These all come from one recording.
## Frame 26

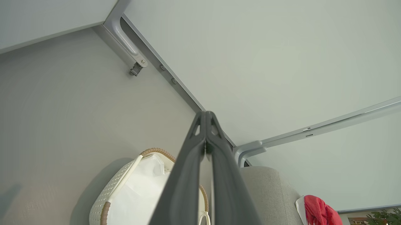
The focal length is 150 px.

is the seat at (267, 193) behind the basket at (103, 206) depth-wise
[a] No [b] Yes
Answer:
[b]
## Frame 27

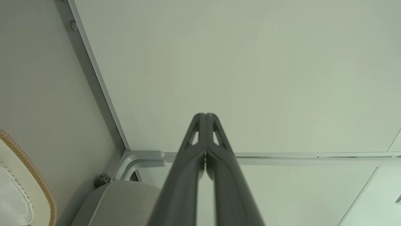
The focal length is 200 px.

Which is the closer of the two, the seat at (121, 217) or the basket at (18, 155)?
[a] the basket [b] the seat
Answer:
[a]
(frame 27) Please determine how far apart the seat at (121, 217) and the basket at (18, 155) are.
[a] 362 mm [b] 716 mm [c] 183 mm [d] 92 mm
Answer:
[a]
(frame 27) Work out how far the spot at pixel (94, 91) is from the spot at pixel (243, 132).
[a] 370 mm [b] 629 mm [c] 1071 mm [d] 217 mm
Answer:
[b]
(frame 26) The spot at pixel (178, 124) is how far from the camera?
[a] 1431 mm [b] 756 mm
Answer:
[b]
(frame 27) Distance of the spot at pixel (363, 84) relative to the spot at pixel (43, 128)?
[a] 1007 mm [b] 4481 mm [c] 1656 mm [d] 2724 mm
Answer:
[a]
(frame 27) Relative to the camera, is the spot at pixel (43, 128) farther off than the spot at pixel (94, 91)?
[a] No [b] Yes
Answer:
[a]
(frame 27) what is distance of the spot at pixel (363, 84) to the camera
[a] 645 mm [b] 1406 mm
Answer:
[a]
